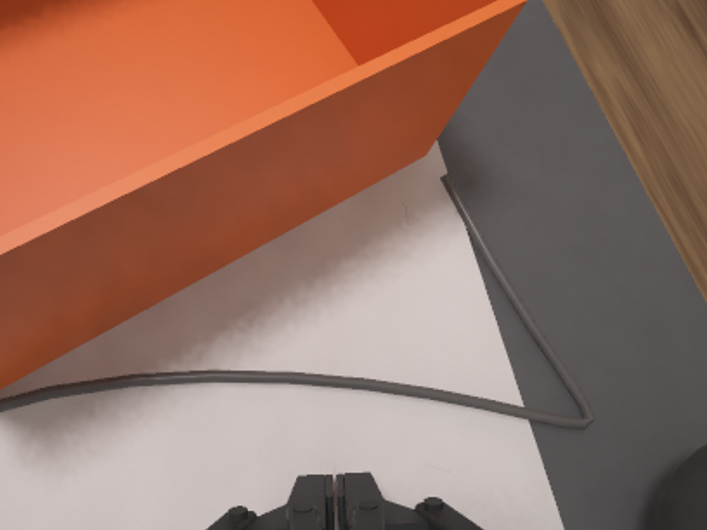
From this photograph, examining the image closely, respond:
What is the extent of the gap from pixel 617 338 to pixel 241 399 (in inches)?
4.99

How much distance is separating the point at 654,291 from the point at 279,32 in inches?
6.34

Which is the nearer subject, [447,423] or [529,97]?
[447,423]

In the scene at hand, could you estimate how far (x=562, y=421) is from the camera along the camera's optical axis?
0.183 m

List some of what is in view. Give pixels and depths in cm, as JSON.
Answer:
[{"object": "bin", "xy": [130, 85], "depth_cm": 18.9}]

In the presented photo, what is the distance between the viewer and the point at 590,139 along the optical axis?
0.728ft

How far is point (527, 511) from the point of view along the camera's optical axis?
0.176 m

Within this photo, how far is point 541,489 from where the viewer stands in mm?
179

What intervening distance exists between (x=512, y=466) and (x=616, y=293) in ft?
0.235

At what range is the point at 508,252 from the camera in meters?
0.201

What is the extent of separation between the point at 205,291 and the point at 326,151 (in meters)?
0.063

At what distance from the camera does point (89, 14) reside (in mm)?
194

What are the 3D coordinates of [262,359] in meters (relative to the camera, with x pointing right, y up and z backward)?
(-0.028, -0.029, -0.174)

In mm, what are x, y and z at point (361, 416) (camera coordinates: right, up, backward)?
(2, -46, -175)

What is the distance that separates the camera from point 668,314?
206 millimetres

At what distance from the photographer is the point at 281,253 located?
0.608 ft

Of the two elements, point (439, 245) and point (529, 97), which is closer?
point (439, 245)
